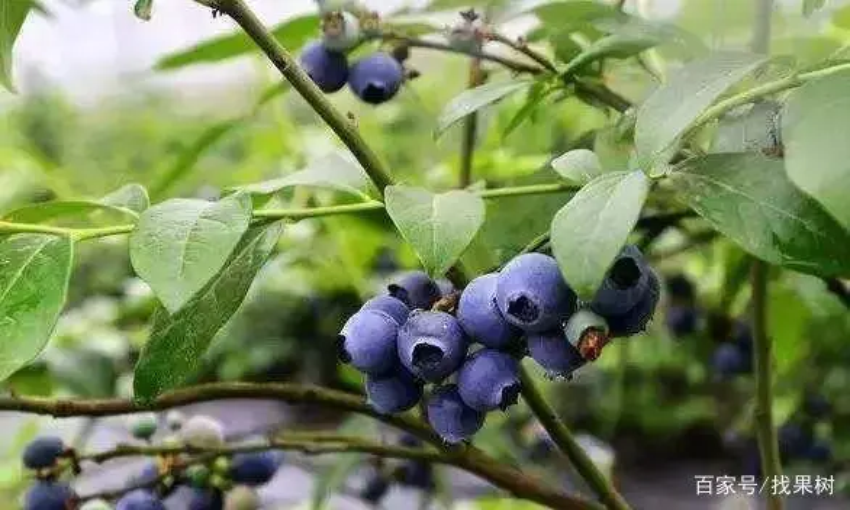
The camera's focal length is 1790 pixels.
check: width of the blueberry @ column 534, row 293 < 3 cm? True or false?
true

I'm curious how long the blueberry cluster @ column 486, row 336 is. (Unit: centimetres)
6.3 cm

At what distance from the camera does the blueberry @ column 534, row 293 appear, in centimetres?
32.9 cm

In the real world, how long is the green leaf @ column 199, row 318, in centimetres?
4.7 cm

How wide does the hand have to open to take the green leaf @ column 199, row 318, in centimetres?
1.9 cm

